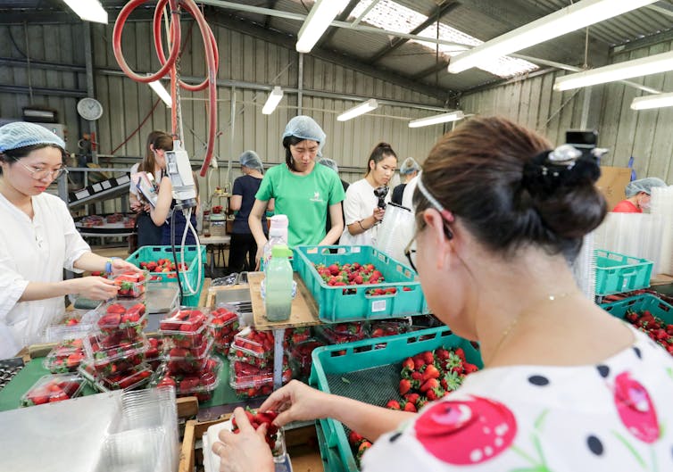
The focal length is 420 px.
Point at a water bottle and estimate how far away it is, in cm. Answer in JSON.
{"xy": [278, 285], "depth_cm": 110.6}
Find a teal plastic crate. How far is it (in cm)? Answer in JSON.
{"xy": [356, 293], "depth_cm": 117.0}
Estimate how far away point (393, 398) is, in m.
1.222
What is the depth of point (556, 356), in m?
0.589
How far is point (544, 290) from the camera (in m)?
0.663
